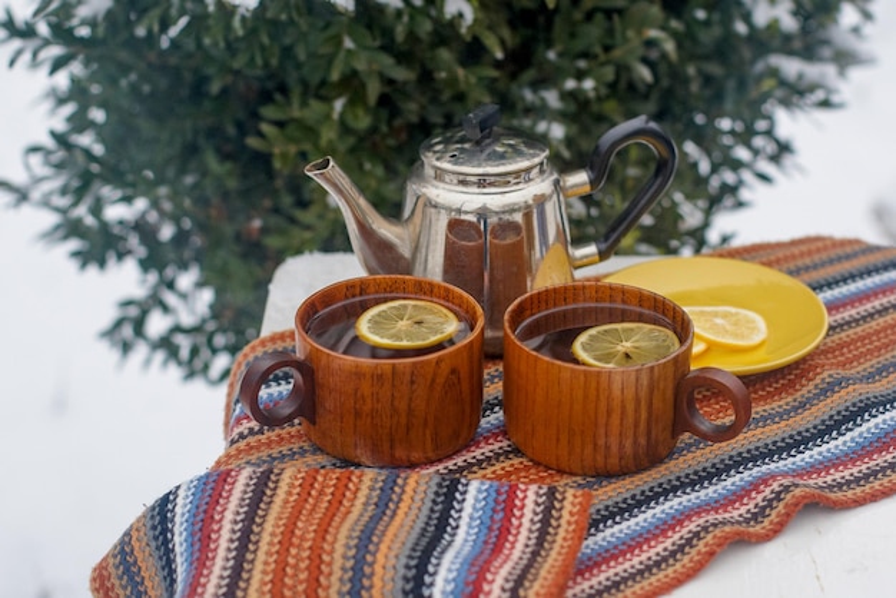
depth of the yellow plate
A. 59.1 centimeters
B. 110.5 centimeters
Answer:
B
Let me know the length of the teapot lid.
A. 7.8 centimeters
B. 4.4 centimeters
Answer:
A
What's the silver teapot's width?
A. 19.9 centimeters
B. 41.4 centimeters
Answer:
A
width check, the second wooden cup located at (604, 396) vs 6 centimeters: is it wider
A. Yes
B. No
Answer:
A
Let me know the depth of the second wooden cup located at (604, 396).
A. 55.1 centimeters
B. 87.8 centimeters
Answer:
B
